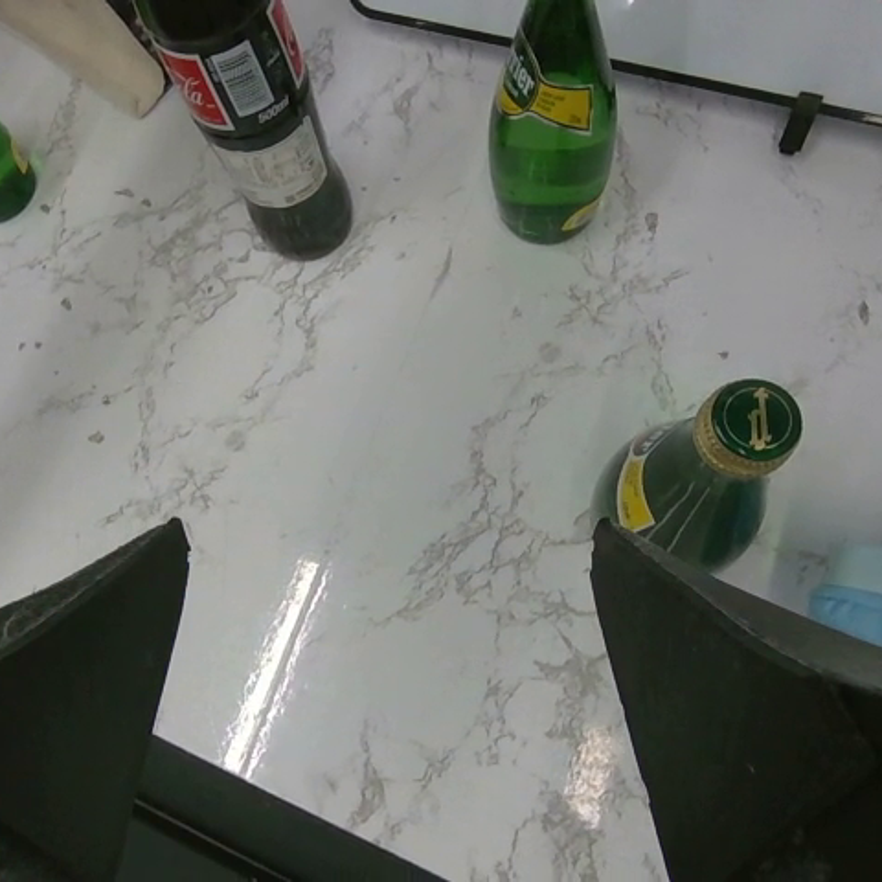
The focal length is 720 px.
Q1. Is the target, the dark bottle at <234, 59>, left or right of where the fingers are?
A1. left

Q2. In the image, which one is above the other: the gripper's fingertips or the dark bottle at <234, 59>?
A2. the dark bottle at <234, 59>

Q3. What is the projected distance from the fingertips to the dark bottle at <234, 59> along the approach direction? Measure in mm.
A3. 251

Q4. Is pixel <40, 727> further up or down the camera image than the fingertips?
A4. down

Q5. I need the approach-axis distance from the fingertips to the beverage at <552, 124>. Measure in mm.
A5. 263

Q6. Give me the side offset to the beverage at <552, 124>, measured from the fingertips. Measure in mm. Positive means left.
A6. -80

